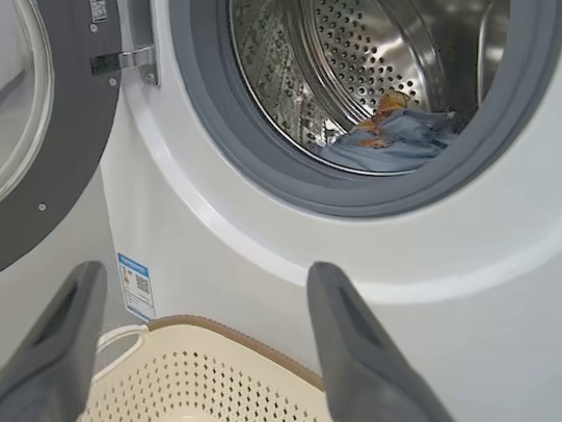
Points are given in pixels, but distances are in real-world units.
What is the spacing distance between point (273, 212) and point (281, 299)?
0.09 metres

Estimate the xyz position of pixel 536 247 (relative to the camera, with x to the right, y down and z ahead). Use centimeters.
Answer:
(16.9, 2.4, 37.9)

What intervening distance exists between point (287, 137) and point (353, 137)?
9.5 cm

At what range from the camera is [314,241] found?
1.622 feet

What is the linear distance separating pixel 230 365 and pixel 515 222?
1.070 feet

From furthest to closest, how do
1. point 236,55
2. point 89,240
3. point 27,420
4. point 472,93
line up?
1. point 89,240
2. point 472,93
3. point 236,55
4. point 27,420

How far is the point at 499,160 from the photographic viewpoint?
0.38 metres

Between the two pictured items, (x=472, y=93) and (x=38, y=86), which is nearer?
(x=38, y=86)

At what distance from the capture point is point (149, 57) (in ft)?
1.63

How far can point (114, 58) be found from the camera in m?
0.47

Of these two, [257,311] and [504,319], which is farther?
[257,311]

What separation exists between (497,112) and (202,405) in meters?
0.45

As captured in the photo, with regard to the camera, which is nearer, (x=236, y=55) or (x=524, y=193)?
(x=524, y=193)

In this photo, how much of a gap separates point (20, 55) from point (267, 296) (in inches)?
12.96

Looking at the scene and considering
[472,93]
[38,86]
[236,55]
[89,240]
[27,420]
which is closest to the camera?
[27,420]

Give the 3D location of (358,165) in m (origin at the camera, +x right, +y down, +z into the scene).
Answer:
(0.080, -0.048, 0.563)

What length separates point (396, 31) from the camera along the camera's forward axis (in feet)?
2.29

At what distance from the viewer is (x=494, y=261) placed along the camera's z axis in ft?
1.32

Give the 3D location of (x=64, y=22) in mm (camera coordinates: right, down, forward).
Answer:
(-187, -165, 416)

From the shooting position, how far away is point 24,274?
2.679ft

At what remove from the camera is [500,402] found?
1.437 ft

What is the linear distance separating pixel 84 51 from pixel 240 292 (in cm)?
29.4

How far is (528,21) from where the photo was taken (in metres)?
0.33
